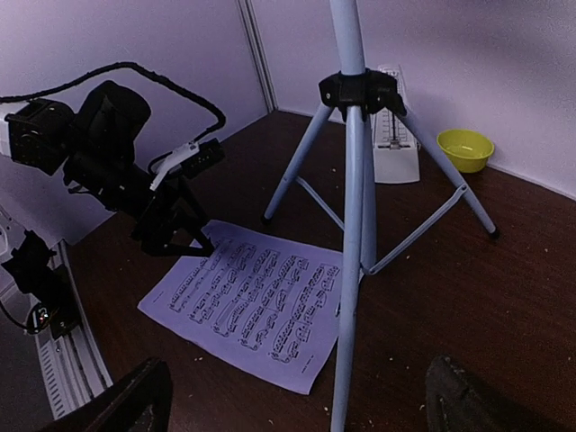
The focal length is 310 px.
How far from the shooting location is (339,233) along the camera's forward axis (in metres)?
0.465

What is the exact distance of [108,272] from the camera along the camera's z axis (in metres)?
0.501

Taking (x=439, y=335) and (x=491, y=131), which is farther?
(x=491, y=131)

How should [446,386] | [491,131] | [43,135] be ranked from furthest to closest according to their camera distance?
[491,131]
[43,135]
[446,386]

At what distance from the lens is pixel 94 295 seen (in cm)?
46.1

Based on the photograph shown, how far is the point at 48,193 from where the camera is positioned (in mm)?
554

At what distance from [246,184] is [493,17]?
0.569m

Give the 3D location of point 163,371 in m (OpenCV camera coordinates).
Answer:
(-0.044, 0.054, 0.089)

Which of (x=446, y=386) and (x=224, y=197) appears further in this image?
(x=224, y=197)

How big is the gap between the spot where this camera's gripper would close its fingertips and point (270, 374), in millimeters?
261

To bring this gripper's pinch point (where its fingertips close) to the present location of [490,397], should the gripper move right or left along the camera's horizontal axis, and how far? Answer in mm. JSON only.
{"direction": "right", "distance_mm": 49}

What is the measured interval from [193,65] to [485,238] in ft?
2.510

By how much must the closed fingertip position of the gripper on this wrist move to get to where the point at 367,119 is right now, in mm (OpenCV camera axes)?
(55, -126, 128)

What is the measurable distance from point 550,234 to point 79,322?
792 mm

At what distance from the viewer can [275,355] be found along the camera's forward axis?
336 millimetres

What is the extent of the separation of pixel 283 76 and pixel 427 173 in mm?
515

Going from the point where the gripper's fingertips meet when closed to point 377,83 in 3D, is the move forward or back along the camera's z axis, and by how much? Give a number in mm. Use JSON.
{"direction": "forward", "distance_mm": 111}

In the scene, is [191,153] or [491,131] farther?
[491,131]

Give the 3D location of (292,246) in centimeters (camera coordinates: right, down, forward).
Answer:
(0.1, 4.9, 46.4)

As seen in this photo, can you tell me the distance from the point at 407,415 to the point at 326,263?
0.765 ft

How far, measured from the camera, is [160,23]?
59.9 cm

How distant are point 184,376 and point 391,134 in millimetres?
482

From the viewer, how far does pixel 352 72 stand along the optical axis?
0.205m

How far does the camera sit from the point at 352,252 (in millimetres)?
217

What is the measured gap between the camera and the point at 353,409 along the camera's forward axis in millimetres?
269

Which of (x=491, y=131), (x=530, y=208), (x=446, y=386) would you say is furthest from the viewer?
(x=491, y=131)

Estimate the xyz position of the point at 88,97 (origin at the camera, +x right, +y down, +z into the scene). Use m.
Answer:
(-0.207, -0.118, 0.247)
